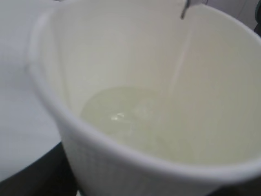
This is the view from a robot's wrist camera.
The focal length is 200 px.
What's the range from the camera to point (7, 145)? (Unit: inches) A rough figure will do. 9 inches.
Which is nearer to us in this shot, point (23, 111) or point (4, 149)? Point (4, 149).
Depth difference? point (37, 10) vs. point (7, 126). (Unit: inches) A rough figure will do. 9 inches.
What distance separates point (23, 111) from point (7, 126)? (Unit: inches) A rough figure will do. 1 inch.
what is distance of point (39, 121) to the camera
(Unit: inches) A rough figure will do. 10 inches.
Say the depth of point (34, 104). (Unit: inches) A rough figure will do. 11 inches.
